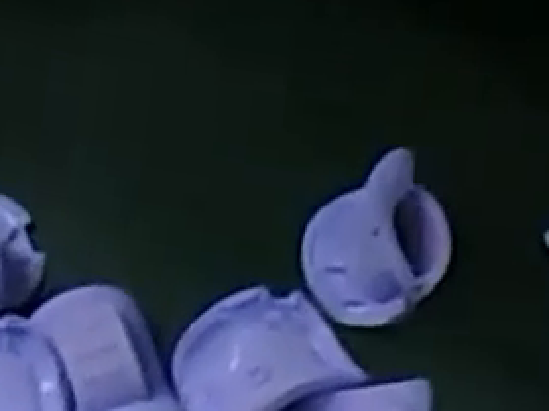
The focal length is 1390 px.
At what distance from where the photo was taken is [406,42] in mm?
508

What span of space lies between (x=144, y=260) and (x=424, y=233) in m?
0.19

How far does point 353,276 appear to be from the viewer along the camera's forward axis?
13.06 inches

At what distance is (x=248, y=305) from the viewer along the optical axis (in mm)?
307

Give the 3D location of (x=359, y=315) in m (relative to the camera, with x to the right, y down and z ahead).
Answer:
(0.020, 0.026, 0.328)

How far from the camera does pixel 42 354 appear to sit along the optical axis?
0.30 meters

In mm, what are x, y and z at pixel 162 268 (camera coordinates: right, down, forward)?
(-40, 23, 495)

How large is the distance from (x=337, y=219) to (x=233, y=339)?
47 millimetres

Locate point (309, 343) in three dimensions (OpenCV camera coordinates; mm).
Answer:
(8, 31, 309)

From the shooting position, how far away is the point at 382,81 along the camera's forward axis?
50.9cm

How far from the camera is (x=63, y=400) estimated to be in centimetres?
29.8

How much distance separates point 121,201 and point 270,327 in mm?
196

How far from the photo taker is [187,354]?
303mm

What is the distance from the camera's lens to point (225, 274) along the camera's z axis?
0.50 metres

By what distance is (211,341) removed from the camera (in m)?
0.30
